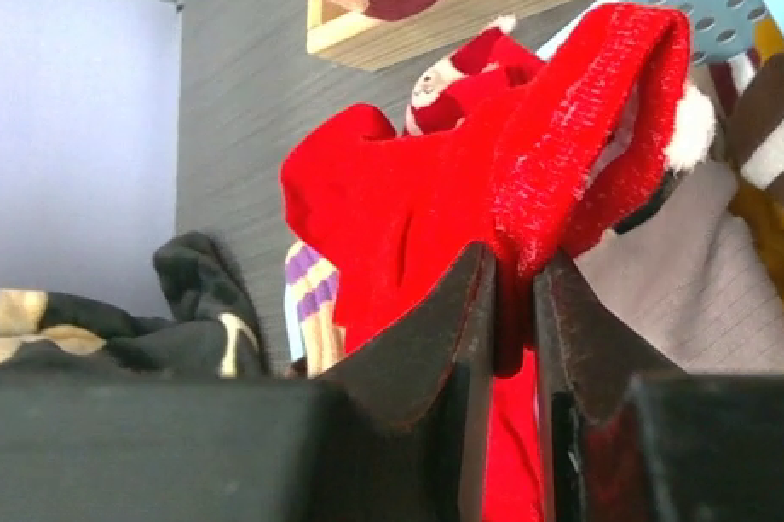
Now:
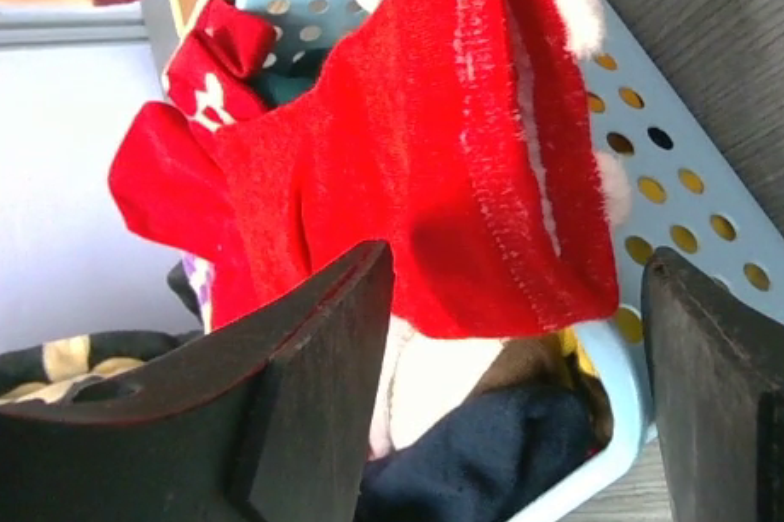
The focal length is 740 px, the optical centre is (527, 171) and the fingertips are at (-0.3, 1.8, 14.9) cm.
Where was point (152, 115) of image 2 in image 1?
[362, 119]
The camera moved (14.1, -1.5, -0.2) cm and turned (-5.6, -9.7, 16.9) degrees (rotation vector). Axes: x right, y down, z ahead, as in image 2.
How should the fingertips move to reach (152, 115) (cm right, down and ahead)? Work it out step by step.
Same point in image 1: (362, 119)
Lens distortion: small
Without the rotation = (362, 119) rotated by (5.6, 9.7, -16.9) degrees = (469, 80)
Parallax in x = 469 - 152 = 317 px
Pixels from centre = 469 - 527 = -58 px
Depth = (focal length * move right - pixels from centre * move ahead) / parallax = (740 * 14.1 - (-58) * (-0.2)) / 317 = (10434 - 11.6) / 317 = 10422.4 / 317 = 32.9 cm
Right of the camera: about -16.9 cm
Down from the camera: about -2.5 cm
Offset = (right, down, depth) - fingertips = (-16.9, -2.5, 32.9) - (-0.3, 1.8, 14.9) = (-16.6, -4.3, 18.0) cm
Is that point where the fingertips would close? no
